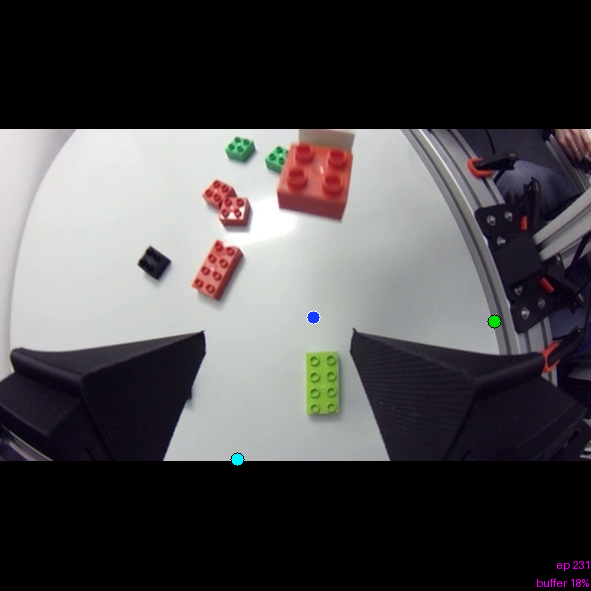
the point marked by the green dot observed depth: 0.252 m.
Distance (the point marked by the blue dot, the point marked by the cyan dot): 0.183 m.
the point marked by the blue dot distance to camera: 0.276 m.
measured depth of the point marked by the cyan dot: 0.242 m.
